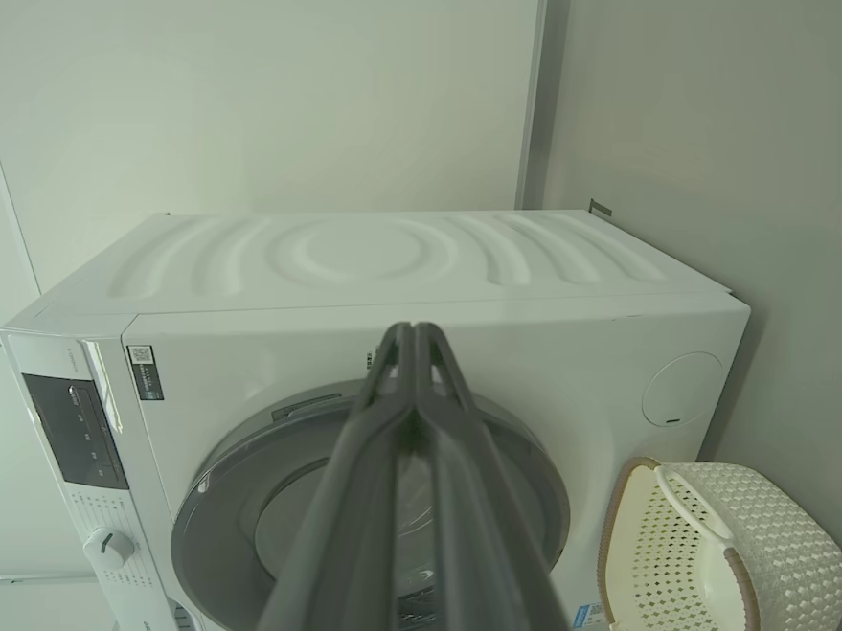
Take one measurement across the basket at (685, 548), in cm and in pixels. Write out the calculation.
True size ≈ 26.2 cm
Edges: (600, 548), (838, 548)
Apparent size = 838 - 600 = 238 px
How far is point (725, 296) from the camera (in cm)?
55.5
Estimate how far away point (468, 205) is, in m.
1.098
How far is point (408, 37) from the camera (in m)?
0.942
